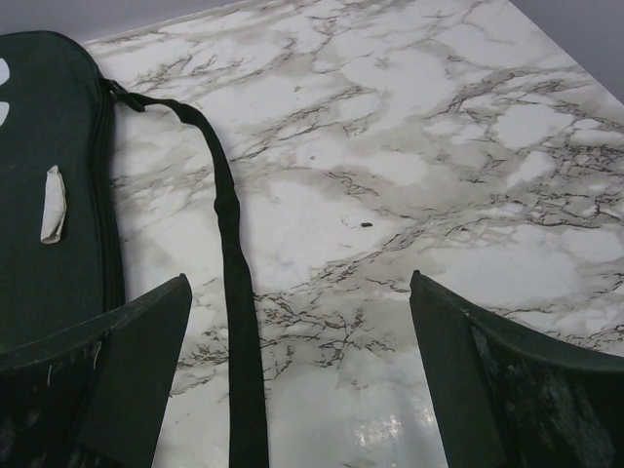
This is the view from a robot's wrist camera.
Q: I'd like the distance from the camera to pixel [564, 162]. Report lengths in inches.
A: ~9.9 inches
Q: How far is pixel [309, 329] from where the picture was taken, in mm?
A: ~210 millimeters
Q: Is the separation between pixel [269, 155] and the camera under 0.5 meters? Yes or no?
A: yes
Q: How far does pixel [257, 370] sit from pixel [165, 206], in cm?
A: ~13.9 centimeters
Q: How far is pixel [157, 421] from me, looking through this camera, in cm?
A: ~11.8 centimeters
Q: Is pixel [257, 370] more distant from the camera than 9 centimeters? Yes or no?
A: yes
